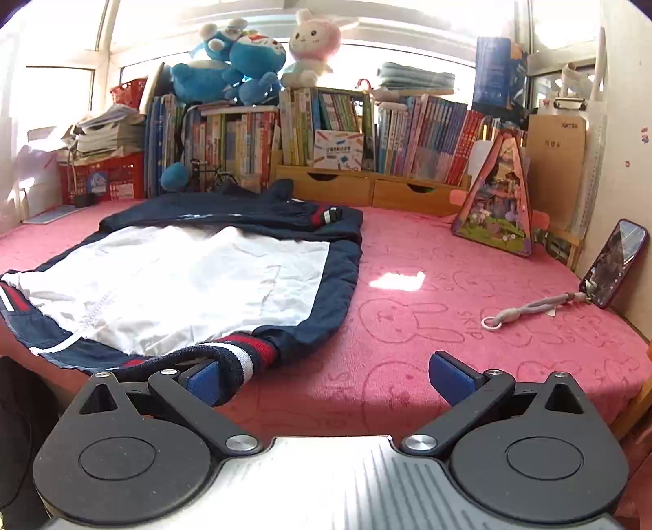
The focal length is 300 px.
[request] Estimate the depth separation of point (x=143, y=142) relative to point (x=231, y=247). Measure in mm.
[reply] about 272 millimetres
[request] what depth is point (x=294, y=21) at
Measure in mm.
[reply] about 666 millimetres
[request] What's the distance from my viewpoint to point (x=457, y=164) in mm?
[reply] about 703 millimetres
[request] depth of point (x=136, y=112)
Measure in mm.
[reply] about 612 millimetres
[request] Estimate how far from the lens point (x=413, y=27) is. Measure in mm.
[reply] about 657 millimetres
